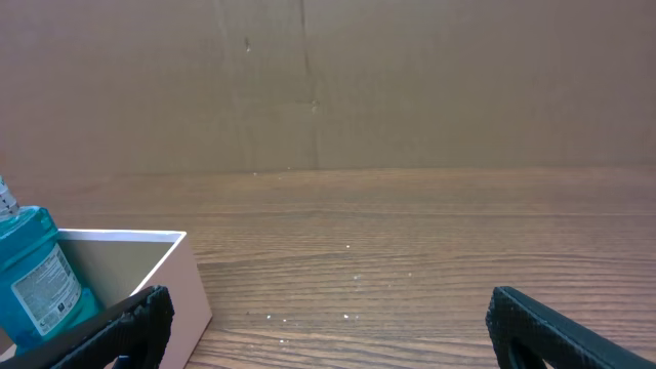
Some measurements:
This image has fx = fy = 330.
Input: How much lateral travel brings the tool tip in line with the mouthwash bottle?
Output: The TCP must translate sideways to align with the mouthwash bottle, by 9.2 in to the left.
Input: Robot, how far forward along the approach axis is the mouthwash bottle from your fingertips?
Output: Ignoring sideways offset, the mouthwash bottle is ahead of the fingertips along the gripper's axis by 5.4 in.
